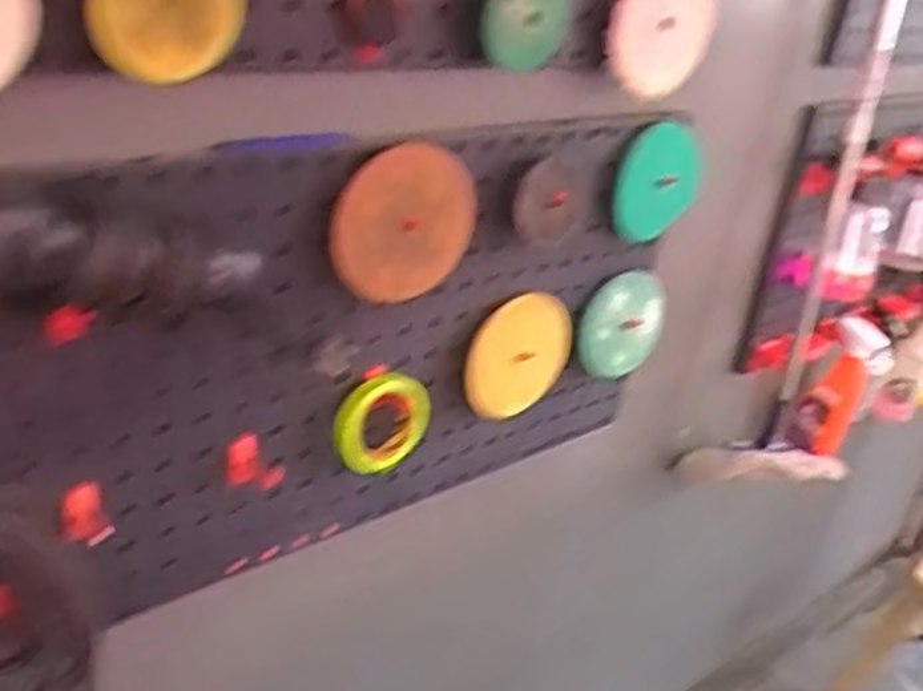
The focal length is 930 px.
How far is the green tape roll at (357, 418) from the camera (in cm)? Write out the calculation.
Edge pixels: (383, 373), (382, 472)
Real span ≈ 10.1 cm
Apparent span = √((383 − 382)² + (472 − 373)²) = 99 px
Depth = focal length × real span / apparent span = 930 × 10.1 / 99 = 94.9 cm
